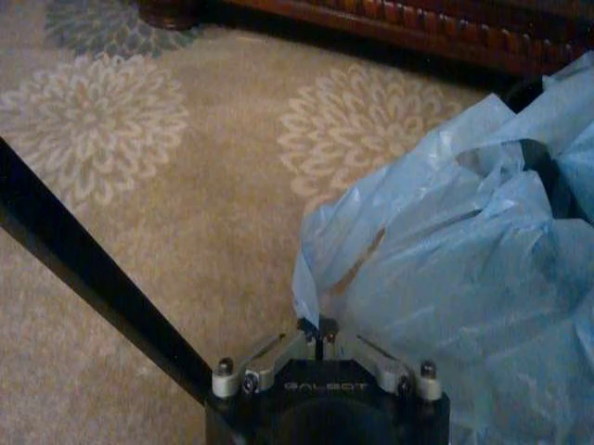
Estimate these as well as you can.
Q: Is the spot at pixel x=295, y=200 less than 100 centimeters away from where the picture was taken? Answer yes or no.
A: Yes
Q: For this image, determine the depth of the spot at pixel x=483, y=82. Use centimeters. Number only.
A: 72.1
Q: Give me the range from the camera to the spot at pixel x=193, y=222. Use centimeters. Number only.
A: 44.8
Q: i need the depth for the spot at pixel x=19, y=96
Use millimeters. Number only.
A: 536
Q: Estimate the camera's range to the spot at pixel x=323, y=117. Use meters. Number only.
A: 0.598
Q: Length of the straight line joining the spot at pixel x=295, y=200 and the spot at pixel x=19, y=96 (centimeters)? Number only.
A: 51.6
